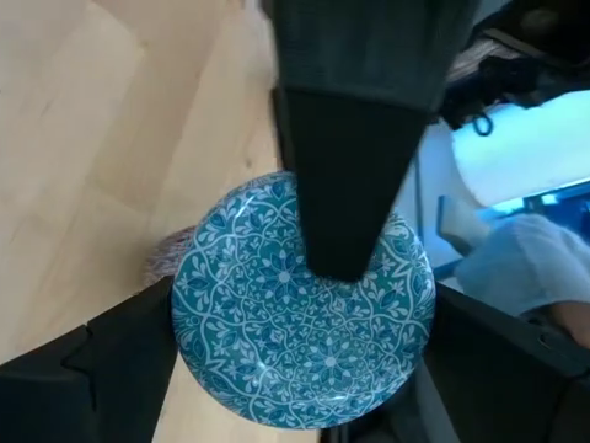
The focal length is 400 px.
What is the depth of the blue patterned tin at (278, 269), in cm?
9.0
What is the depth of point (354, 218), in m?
0.082
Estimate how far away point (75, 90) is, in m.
0.256
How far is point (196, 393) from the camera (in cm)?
25.5
